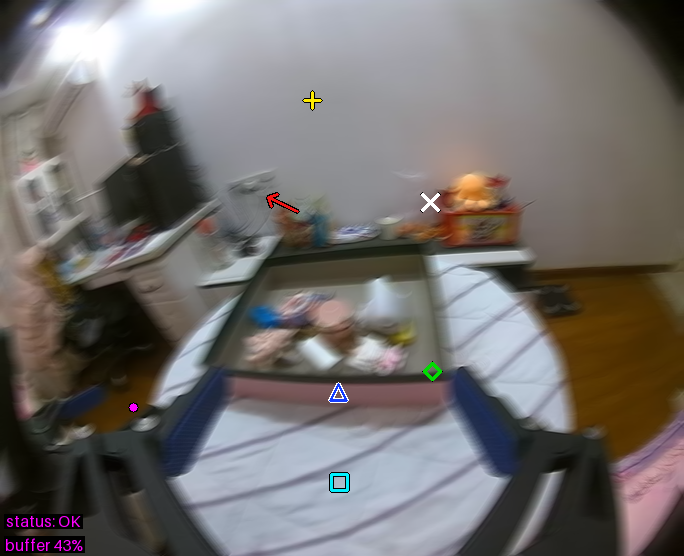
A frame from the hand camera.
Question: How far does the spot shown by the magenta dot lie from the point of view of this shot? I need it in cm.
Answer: about 114.7 centimeters

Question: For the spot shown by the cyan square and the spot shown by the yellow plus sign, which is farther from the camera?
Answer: the spot shown by the yellow plus sign

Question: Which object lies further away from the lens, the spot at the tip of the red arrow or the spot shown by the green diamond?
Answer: the spot at the tip of the red arrow

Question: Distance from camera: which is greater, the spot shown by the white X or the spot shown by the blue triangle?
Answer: the spot shown by the white X

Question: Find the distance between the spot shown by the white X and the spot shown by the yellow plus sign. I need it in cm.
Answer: about 71.8 centimeters

